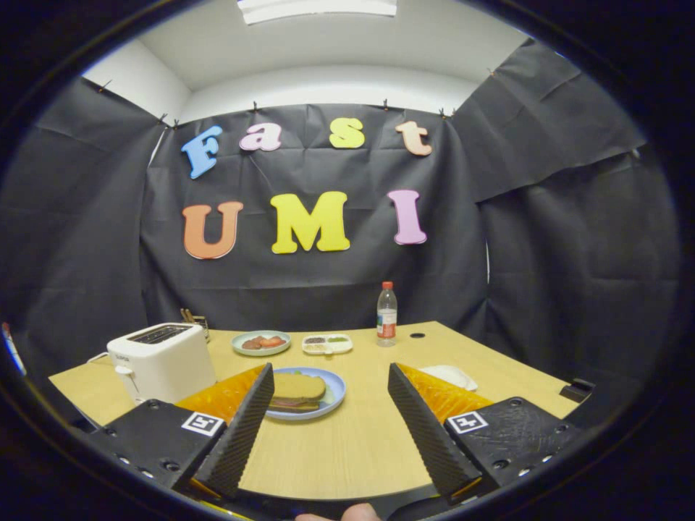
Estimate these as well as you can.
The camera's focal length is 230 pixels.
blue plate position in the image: (333, 396)
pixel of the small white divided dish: (328, 344)
